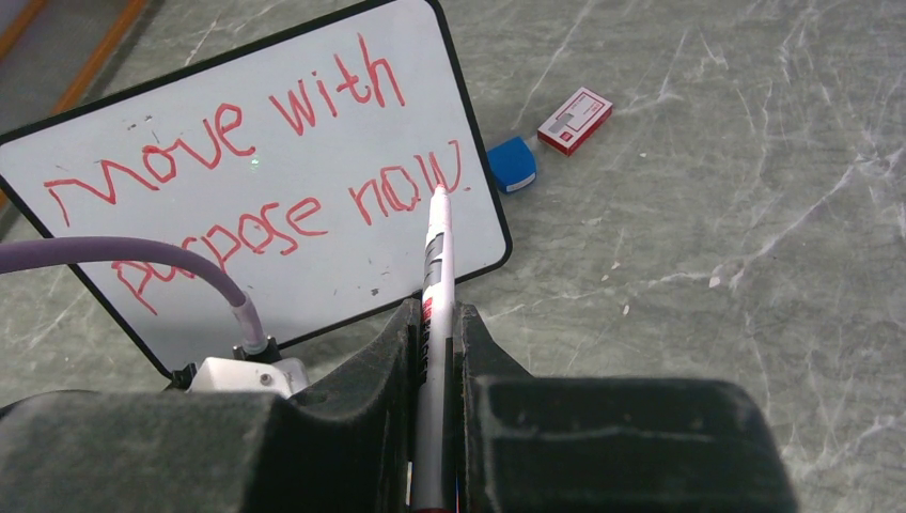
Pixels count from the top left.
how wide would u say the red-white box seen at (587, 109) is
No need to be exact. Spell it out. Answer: four centimetres
